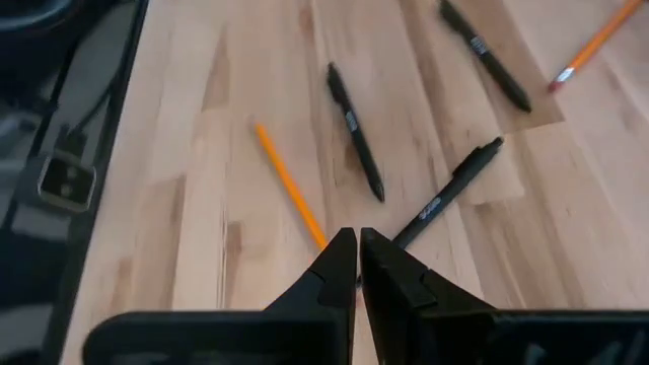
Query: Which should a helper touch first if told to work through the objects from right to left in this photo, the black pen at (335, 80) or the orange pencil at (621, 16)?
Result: The orange pencil
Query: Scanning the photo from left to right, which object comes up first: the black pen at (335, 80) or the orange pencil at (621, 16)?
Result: The black pen
